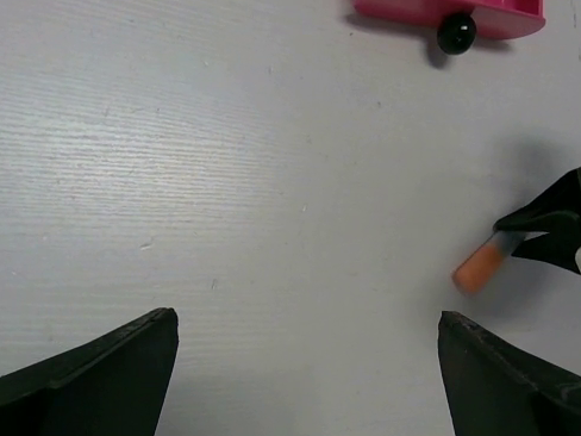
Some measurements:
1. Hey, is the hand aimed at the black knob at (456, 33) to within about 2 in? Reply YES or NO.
NO
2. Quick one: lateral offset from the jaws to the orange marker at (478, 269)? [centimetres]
right by 13.6 cm
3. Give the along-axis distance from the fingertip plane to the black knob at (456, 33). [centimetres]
28.7 cm
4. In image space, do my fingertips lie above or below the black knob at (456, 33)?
below
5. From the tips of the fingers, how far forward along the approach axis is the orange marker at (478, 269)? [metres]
0.167 m
